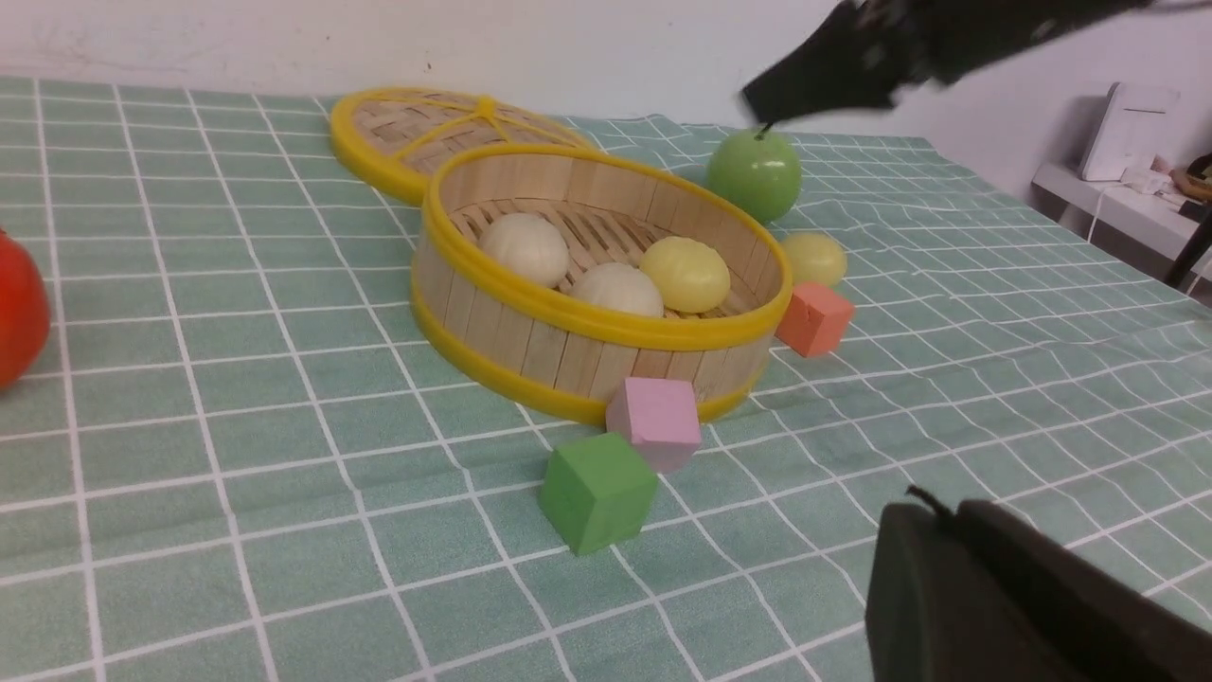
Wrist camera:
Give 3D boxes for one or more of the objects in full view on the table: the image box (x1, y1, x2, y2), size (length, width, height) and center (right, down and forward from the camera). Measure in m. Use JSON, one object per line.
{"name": "green block", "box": [539, 433, 658, 556], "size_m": [0.035, 0.035, 0.033], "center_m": [-0.005, 0.068, 0.367]}

